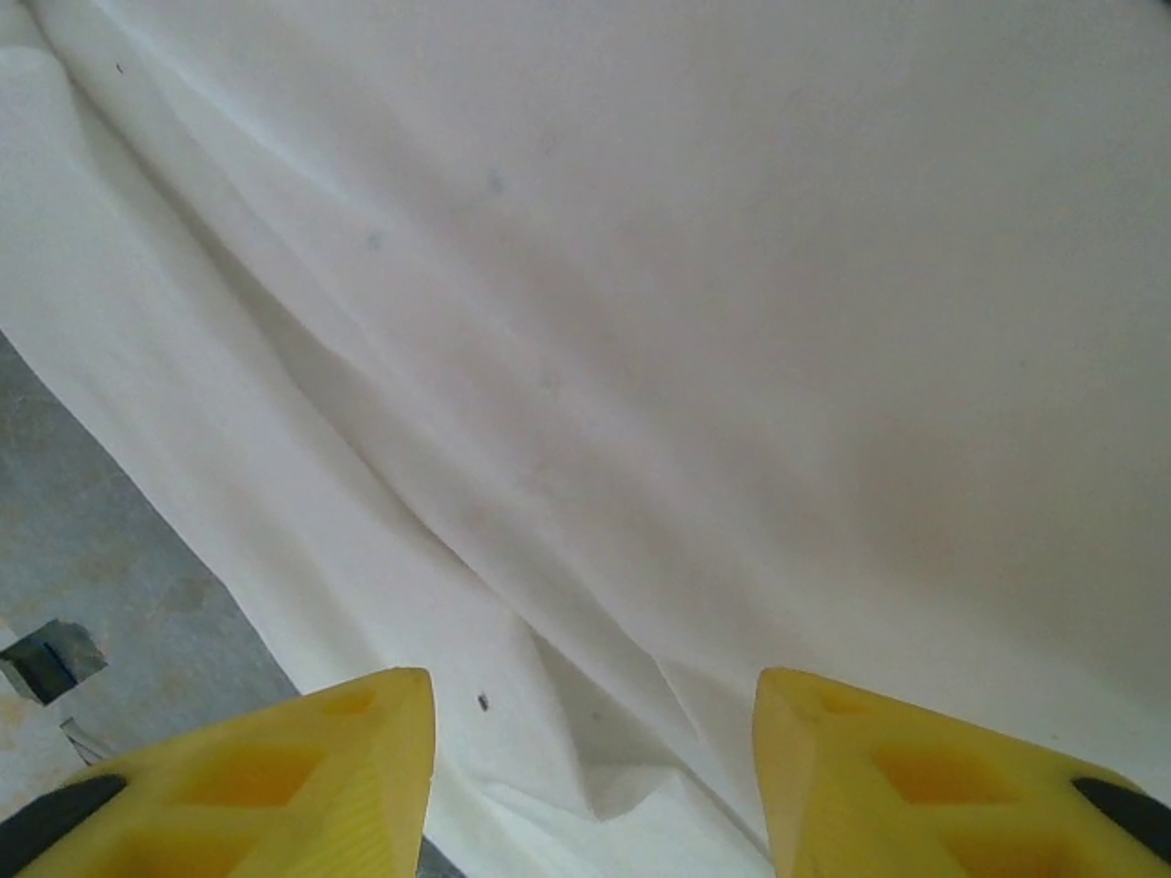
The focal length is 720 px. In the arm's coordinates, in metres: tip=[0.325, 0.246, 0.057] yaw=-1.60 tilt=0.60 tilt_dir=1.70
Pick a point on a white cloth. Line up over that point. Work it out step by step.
White cloth: pixel (591, 361)
Going straight down, the gripper lands at: (722, 545)
Gap right in the picture: about -0.026 m
Gap up in the picture: about 0.028 m
Picture right, in the arm's axes = (cos(yaw), sin(yaw)) = (cos(-1.60), sin(-1.60)) = (-0.029, -1.000)
Picture up, in the arm's axes = (-sin(yaw), cos(yaw)) = (1.000, -0.029)
Move = gap right * picture right + gap up * picture up = -0.026 * (-0.029, -1.000) + 0.028 * (1.000, -0.029) = (0.029, 0.025) m
Goal = tip + move = (0.325, 0.246) + (0.029, 0.025) = (0.354, 0.271) m
Distance to move = sqrt(0.029^2 + 0.025^2) = 0.038 m
Lined up to begin with (within 0.02 m)? 0.038 >= 0.02, so no
